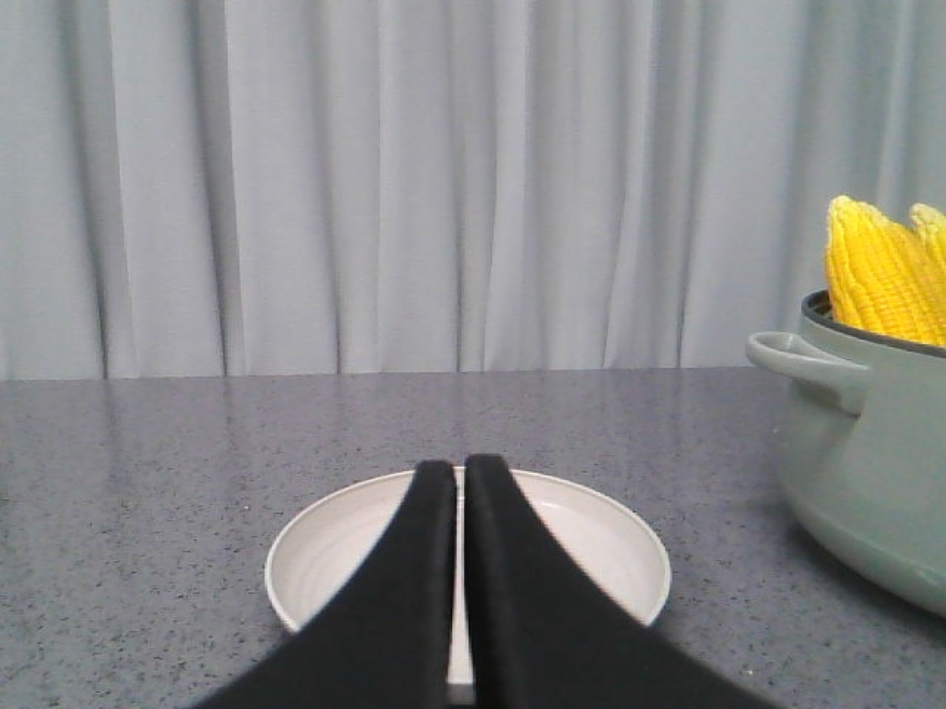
**Question:** If you stood behind the camera looking the way it points, which hand would be on the side of the bare white plate located at (317, 553): left or right?
**Answer:** left

**Question:** Suppose a fan blew on the corn cob located at (884, 279) from the side that faces the centre of the picture. Which way would it get pushed, left or right?
**Answer:** right

